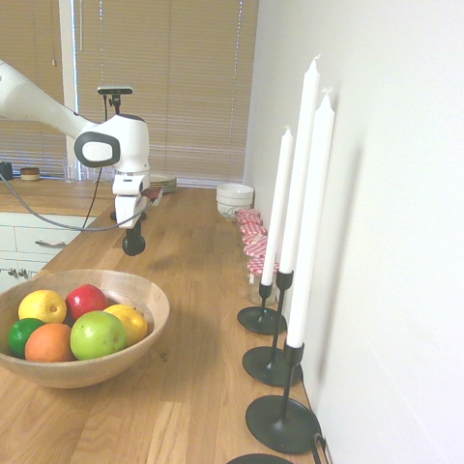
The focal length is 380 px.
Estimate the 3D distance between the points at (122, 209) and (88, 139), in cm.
17.5
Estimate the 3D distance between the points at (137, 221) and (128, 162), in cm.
18.2
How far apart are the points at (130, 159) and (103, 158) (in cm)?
6.1
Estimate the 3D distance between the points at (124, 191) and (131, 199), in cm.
2.5
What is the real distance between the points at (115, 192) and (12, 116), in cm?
29.3
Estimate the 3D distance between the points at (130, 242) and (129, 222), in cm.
9.8
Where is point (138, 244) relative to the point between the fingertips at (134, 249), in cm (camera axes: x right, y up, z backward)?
0.8, 1.5, -2.0
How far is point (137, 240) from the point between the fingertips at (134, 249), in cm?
3.1
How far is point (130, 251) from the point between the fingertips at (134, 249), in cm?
3.4
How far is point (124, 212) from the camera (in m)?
0.882
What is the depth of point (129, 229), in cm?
95.4
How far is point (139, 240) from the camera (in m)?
1.037
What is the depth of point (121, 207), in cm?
88.0
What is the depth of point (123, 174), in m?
0.909
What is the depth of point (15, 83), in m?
0.826
